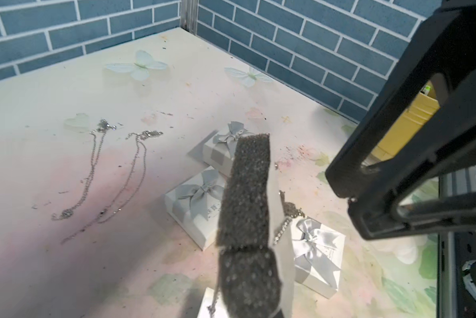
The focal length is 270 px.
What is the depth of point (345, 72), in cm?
62.9
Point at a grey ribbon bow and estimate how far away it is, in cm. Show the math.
Location: (195, 193)
Endpoints: (190, 184), (207, 213)
Size in pixels = sqrt((207 - 190)^2 + (213 - 184)^2) = 34 px
True size: about 3.9 cm
Depth = focal length * true size / size in pixels = 270 * 3.9 / 34 = 31.0 cm
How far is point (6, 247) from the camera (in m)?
0.269
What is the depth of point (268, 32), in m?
0.674
